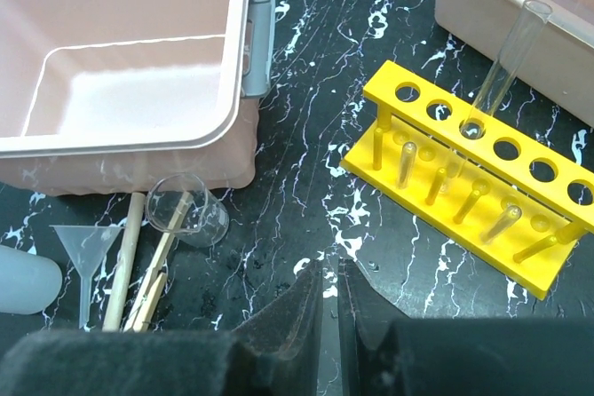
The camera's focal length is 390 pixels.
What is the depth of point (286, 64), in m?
0.467
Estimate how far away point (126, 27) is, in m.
0.430
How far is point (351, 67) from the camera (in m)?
0.458
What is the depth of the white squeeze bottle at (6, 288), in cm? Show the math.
True size ~ 5.8 cm
Edge pixels: (4, 311), (10, 248)
Apparent size = sqrt((10 - 4)**2 + (311 - 248)**2) = 63 px
Depth = focal length * true size / apparent size = 390 * 5.8 / 63 = 35.9 cm
